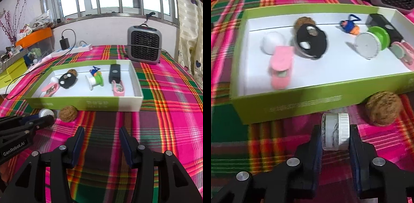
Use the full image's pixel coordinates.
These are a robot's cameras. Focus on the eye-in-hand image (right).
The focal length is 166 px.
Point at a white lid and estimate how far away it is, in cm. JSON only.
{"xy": [335, 131], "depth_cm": 10.4}
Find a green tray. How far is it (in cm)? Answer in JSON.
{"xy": [291, 104], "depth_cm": 11.7}
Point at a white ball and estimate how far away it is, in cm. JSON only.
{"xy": [272, 42], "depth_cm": 16.2}
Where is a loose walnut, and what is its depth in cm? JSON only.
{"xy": [383, 108], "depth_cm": 12.7}
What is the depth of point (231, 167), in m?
0.096
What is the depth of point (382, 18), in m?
0.238
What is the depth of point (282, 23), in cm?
20.9
